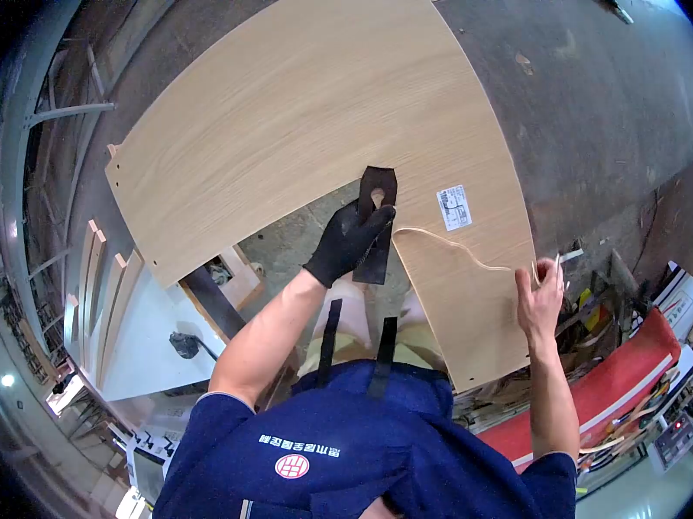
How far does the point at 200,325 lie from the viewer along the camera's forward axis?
0.527 m

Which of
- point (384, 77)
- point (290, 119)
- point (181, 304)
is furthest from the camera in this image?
point (181, 304)

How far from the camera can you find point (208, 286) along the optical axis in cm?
56.1

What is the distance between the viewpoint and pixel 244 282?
3.611ft

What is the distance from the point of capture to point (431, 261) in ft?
1.259

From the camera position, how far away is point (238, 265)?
107.9 cm

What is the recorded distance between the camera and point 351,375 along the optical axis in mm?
484

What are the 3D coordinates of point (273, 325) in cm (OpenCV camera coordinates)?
(-9.9, 8.8, 34.4)

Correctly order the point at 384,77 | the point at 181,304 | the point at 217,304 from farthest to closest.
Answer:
1. the point at 217,304
2. the point at 181,304
3. the point at 384,77

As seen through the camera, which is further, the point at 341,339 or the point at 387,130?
the point at 341,339

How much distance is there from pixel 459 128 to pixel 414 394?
454 mm

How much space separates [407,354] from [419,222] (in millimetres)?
320

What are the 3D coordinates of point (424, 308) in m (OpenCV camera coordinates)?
(0.127, 0.081, 0.416)

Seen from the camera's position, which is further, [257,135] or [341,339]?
[341,339]

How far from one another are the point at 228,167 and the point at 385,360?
47.0 cm

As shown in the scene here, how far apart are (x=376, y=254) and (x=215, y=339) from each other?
412 mm

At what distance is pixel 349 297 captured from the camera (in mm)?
751

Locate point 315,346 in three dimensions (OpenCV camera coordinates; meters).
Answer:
(-0.073, 0.204, 0.602)

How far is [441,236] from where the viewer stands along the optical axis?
0.370 metres

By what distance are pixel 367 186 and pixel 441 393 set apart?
16.47 inches

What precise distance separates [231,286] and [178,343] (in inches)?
22.16

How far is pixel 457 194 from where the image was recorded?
13.59 inches

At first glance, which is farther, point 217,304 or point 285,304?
point 217,304
